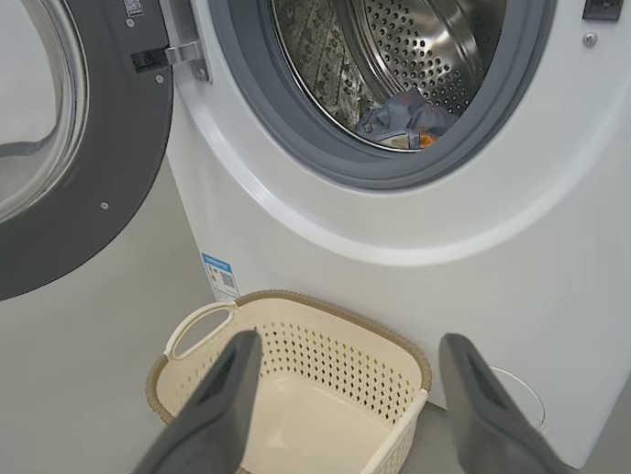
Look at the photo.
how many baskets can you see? there is one basket.
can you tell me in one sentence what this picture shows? an open white front-loading washing machine with some clothes in its drum and a cream basket on the floor in front of it.
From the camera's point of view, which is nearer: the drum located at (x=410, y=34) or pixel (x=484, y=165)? pixel (x=484, y=165)
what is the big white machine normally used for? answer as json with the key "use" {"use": "washing clothes"}
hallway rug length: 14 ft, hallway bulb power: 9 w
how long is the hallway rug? the hallway rug is 14 ft long.
